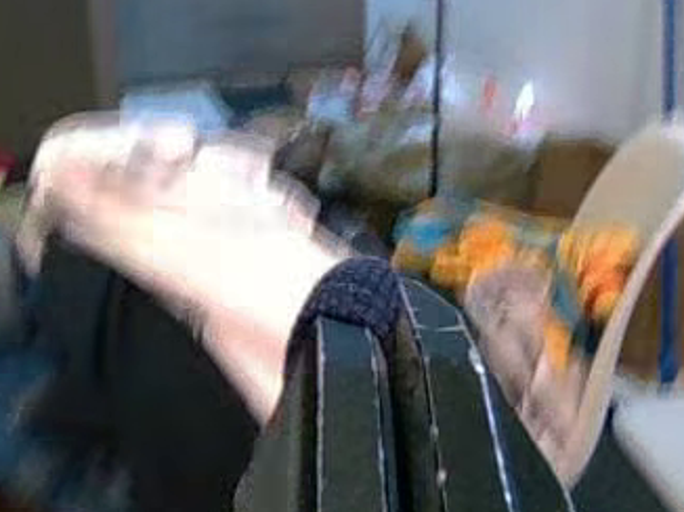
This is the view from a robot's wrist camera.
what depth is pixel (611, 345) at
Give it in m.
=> 0.814 m or so.
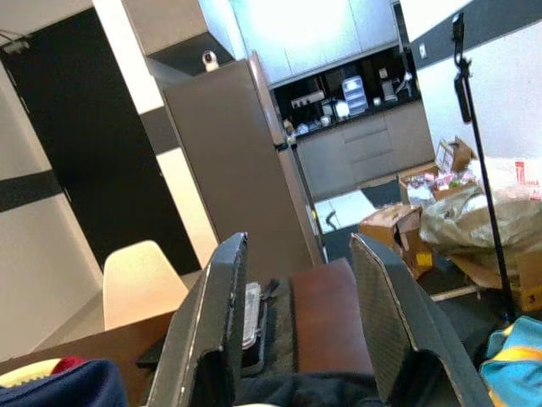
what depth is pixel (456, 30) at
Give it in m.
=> 0.942 m or so.
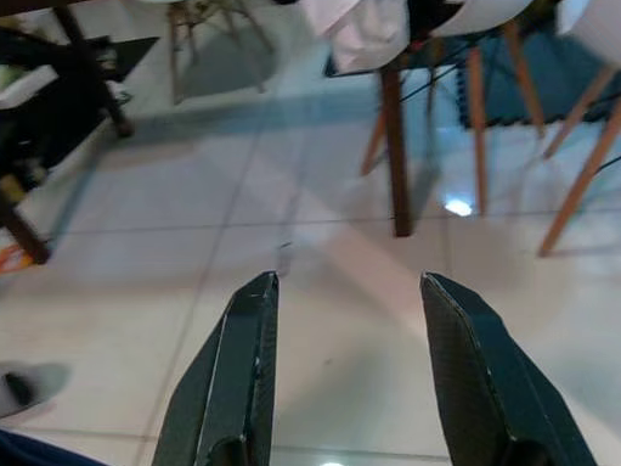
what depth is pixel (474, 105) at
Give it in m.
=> 1.089 m or so.
